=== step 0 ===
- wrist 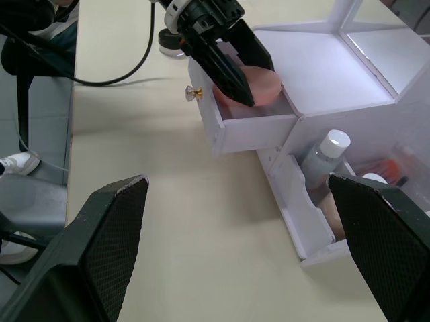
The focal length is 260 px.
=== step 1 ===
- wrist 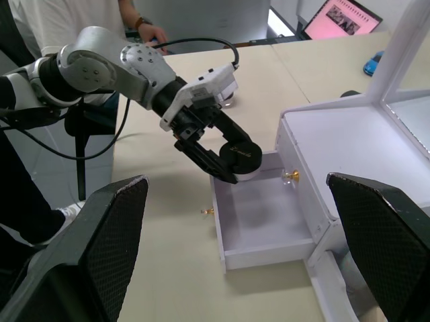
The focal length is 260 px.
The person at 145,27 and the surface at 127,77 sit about 31.5 in from each other.
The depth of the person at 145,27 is 38.6 in.
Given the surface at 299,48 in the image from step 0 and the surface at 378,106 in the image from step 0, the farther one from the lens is the surface at 299,48 in the image from step 0.
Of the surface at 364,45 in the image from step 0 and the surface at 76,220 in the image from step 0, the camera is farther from the surface at 364,45 in the image from step 0.
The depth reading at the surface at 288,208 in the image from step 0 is 12.2 in.
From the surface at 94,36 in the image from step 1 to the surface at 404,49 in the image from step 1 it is 13.3 in.
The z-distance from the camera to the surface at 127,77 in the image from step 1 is 12.0 in.
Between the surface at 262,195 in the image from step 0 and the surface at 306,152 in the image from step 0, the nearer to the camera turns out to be the surface at 306,152 in the image from step 0.
